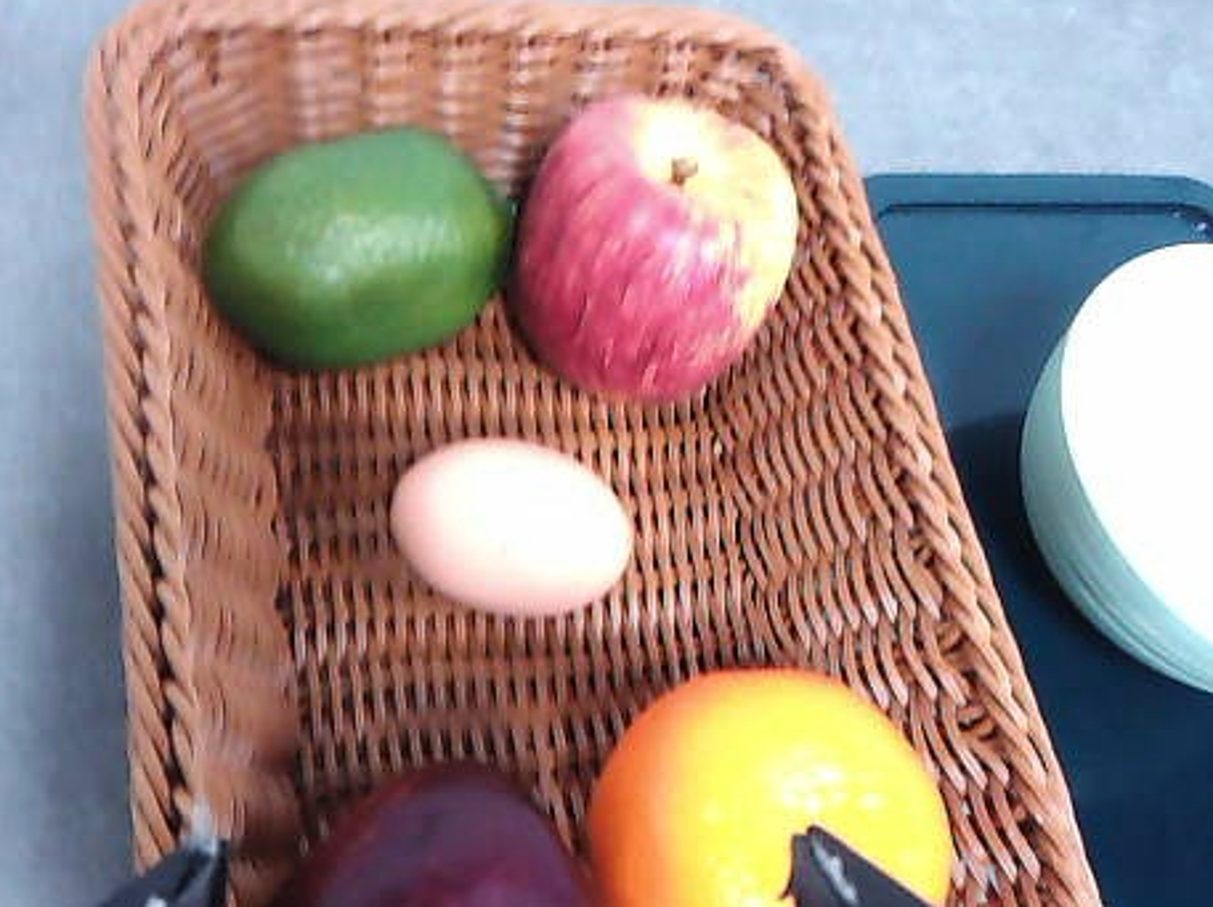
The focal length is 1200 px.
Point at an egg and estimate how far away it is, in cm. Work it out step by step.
Pixel: (505, 526)
Edges: (394, 504), (631, 552)
Size in the image = √((631 − 394)² + (552 − 504)²) = 242 px
Physical size ≈ 5.9 cm
Distance = focal length × physical size / size in the image = 1200 × 5.9 / 242 = 29.3 cm
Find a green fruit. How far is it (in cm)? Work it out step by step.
Pixel: (359, 247)
Edges: (208, 281), (507, 218)
Size in the image = √((507 − 208)² + (281 − 218)²) = 306 px
Physical size ≈ 7.8 cm
Distance = focal length × physical size / size in the image = 1200 × 7.8 / 306 = 30.6 cm
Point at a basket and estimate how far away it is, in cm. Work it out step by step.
Pixel: (301, 672)
Edges: (125, 623), (986, 567)
Size in the image = √((986 − 125)² + (623 − 567)²) = 863 px
Physical size ≈ 19.8 cm
Distance = focal length × physical size / size in the image = 1200 × 19.8 / 863 = 27.5 cm
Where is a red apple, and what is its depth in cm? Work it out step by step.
Pixel: (659, 216)
Edges: (596, 389), (707, 110)
Size in the image = √((707 − 596)² + (389 − 110)²) = 300 px
Physical size ≈ 7.6 cm
Distance = focal length × physical size / size in the image = 1200 × 7.6 / 300 = 30.4 cm
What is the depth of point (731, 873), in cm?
24.6
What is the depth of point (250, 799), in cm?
25.7
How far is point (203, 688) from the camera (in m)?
0.245
